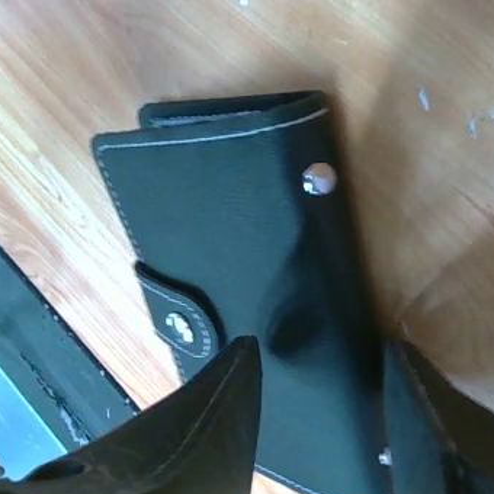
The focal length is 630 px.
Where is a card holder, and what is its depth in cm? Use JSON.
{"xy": [223, 177], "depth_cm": 13.3}
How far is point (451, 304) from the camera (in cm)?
13.3
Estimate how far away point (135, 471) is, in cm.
7.1
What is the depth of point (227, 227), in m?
0.14
